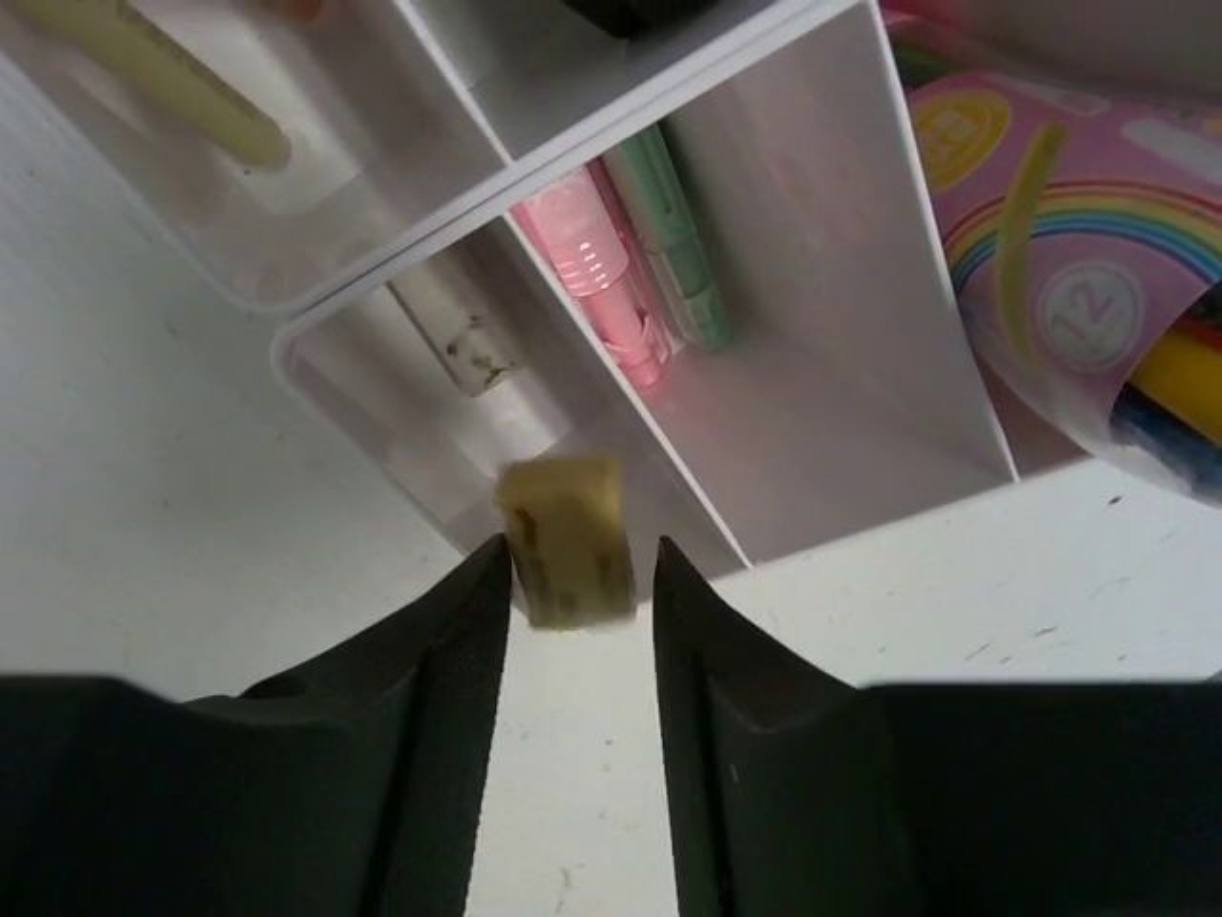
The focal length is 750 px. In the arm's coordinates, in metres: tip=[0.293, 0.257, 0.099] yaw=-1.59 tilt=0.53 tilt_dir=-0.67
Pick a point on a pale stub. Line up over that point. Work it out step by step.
Pale stub: at (455, 331)
Where the gripper would land: (579, 553)
Offset right in the picture ≈ -0.011 m
Offset up in the picture ≈ 0.025 m
Picture right, in the arm's axes = (cos(yaw), sin(yaw)) = (cos(-1.59), sin(-1.59)) = (-0.019, -1.000)
Picture up, in the arm's axes = (-sin(yaw), cos(yaw)) = (1.000, -0.019)
Move = offset right × picture right + offset up × picture up = -0.011 × (-0.019, -1.000) + 0.025 × (1.000, -0.019) = (0.025, 0.011) m
New position = tip + move = (0.293, 0.257) + (0.025, 0.011) = (0.318, 0.268) m
Length of the move = √(0.025² + 0.011²) = 0.027 m
Lined up to begin with (within 0.02 m)? 0.027 ≥ 0.02, so no
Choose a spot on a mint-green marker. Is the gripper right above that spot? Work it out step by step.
Mint-green marker: at (688, 268)
Where the gripper would land: (579, 553)
Offset right in the picture ≈ 0.049 m
Offset up in the picture ≈ 0.040 m
Picture right, in the arm's axes = (cos(yaw), sin(yaw)) = (cos(-1.59), sin(-1.59)) = (-0.019, -1.000)
Picture up, in the arm's axes = (-sin(yaw), cos(yaw)) = (1.000, -0.019)
Move = offset right × picture right + offset up × picture up = 0.049 × (-0.019, -1.000) + 0.040 × (1.000, -0.019) = (0.039, -0.050) m
New position = tip + move = (0.293, 0.257) + (0.039, -0.050) = (0.332, 0.207) m
Length of the move = √(0.039² + (-0.050)²) = 0.063 m
Lined up (within 0.02 m)? 0.063 ≥ 0.02, so no
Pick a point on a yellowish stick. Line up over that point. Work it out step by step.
Yellowish stick: at (182, 86)
Where the gripper would land: (579, 553)
Offset right in the picture ≈ -0.060 m
Offset up in the picture ≈ 0.083 m
Picture right, in the arm's axes = (cos(yaw), sin(yaw)) = (cos(-1.59), sin(-1.59)) = (-0.019, -1.000)
Picture up, in the arm's axes = (-sin(yaw), cos(yaw)) = (1.000, -0.019)
Move = offset right × picture right + offset up × picture up = -0.060 × (-0.019, -1.000) + 0.083 × (1.000, -0.019) = (0.084, 0.058) m
New position = tip + move = (0.293, 0.257) + (0.084, 0.058) = (0.377, 0.315) m
Length of the move = √(0.084² + 0.058²) = 0.102 m
Lined up to begin with (within 0.02 m)? 0.102 ≥ 0.02, so no
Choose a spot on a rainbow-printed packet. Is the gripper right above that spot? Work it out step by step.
Rainbow-printed packet: at (1070, 251)
Where the gripper would land: (579, 553)
Offset right in the picture ≈ 0.058 m
Offset up in the picture ≈ 0.064 m
Picture right, in the arm's axes = (cos(yaw), sin(yaw)) = (cos(-1.59), sin(-1.59)) = (-0.019, -1.000)
Picture up, in the arm's axes = (-sin(yaw), cos(yaw)) = (1.000, -0.019)
Move = offset right × picture right + offset up × picture up = 0.058 × (-0.019, -1.000) + 0.064 × (1.000, -0.019) = (0.063, -0.059) m
New position = tip + move = (0.293, 0.257) + (0.063, -0.059) = (0.356, 0.198) m
Length of the move = √(0.063² + (-0.059)²) = 0.086 m
Lined up (within 0.02 m)? 0.086 ≥ 0.02, so no
